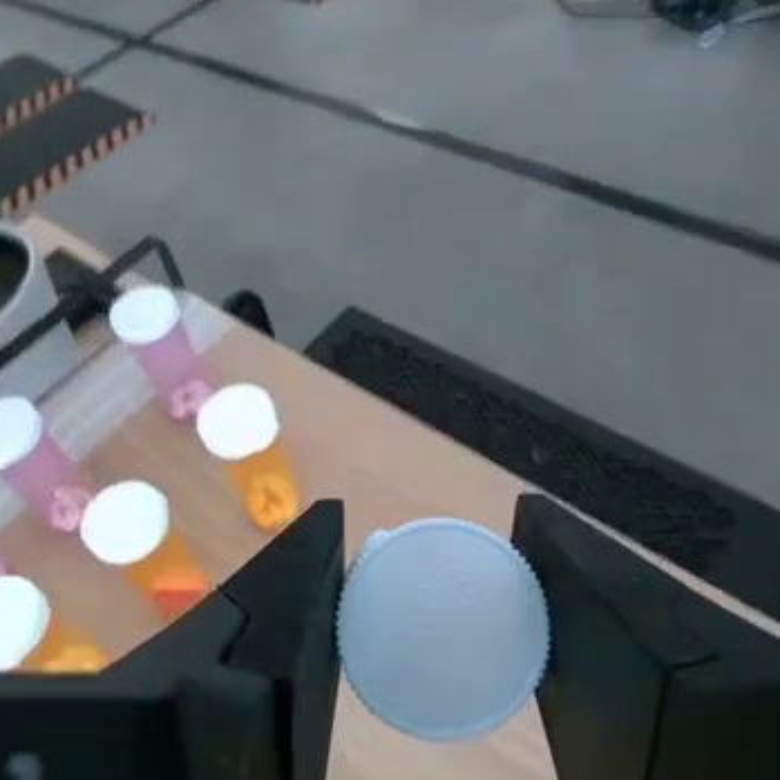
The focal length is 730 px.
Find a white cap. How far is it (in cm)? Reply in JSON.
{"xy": [1, 617], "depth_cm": 21.0}
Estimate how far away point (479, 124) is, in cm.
217.2
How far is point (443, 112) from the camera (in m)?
2.23
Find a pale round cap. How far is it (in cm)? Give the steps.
Position in the image: (126, 515)
Opposite edges: (93, 554), (158, 489)
Size in the image = sqrt((158 - 93)^2 + (554 - 489)^2) = 92 px
True size ≈ 2.7 cm
Depth = focal length * true size / size in the image = 730 * 2.7 / 92 = 21.4 cm
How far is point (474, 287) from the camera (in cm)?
173.7
